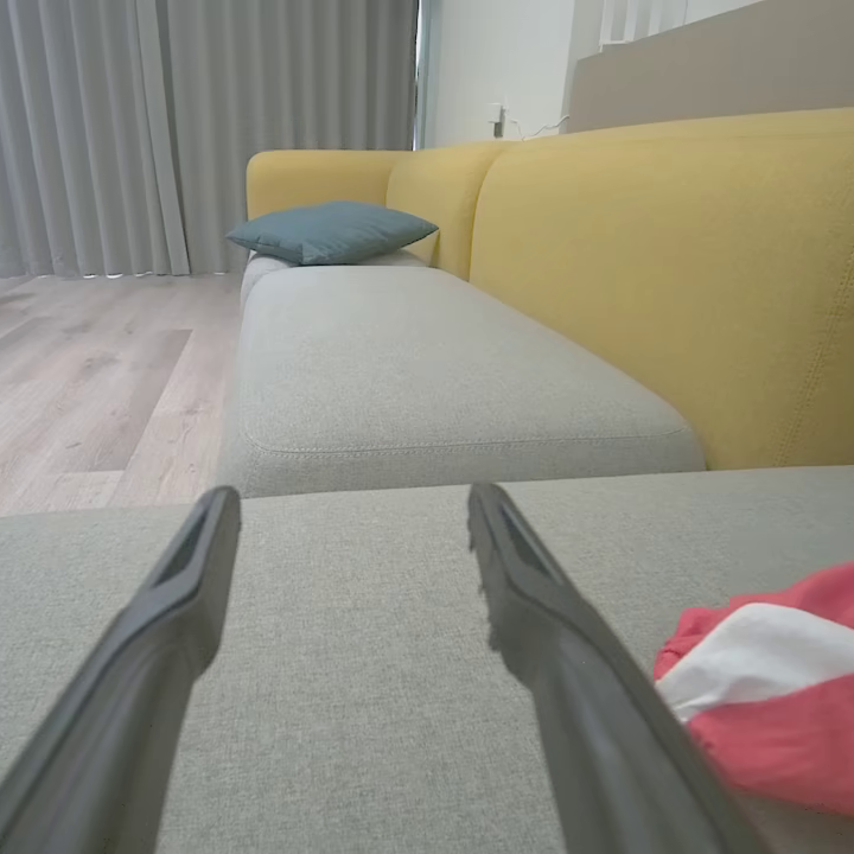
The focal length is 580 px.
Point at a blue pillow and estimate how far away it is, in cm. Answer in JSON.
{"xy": [342, 233], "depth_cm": 163.2}
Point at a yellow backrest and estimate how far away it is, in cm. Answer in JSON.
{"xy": [805, 262], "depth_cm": 57.6}
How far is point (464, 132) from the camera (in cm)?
254.1
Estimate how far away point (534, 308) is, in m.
1.20
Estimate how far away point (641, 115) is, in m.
1.31
